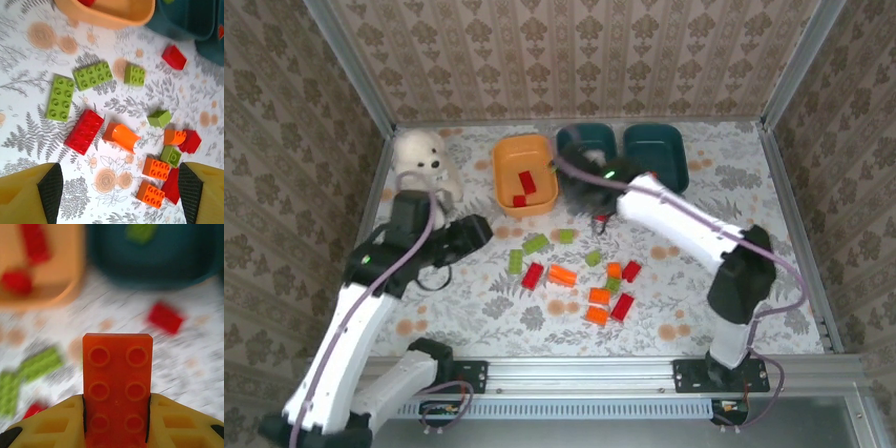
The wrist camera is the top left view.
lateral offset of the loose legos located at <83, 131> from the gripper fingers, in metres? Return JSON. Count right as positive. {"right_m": -0.051}
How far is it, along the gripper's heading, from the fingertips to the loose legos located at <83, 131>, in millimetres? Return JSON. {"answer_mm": 188}
